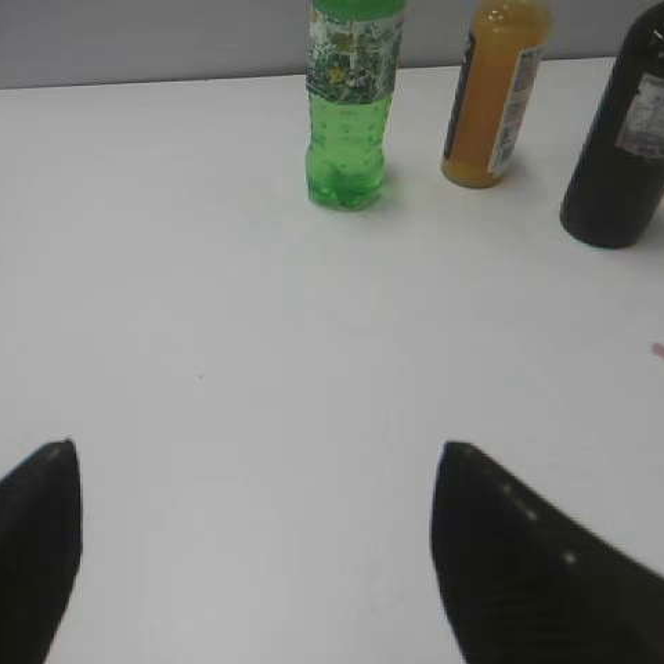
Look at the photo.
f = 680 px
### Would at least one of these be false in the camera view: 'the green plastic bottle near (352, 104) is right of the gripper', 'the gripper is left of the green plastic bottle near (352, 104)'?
no

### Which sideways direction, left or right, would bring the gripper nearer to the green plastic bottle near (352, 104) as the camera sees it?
right

